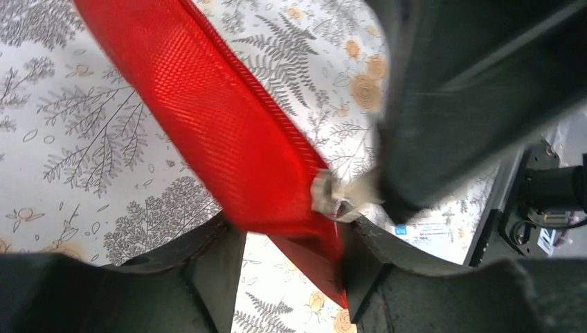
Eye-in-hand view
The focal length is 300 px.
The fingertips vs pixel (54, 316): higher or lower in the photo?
The fingertips are higher in the photo.

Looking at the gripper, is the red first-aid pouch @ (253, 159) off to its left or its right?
With the gripper as reference, the red first-aid pouch @ (253, 159) sits to the left.

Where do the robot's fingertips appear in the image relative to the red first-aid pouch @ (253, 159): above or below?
In the image, the robot's fingertips are below the red first-aid pouch @ (253, 159).

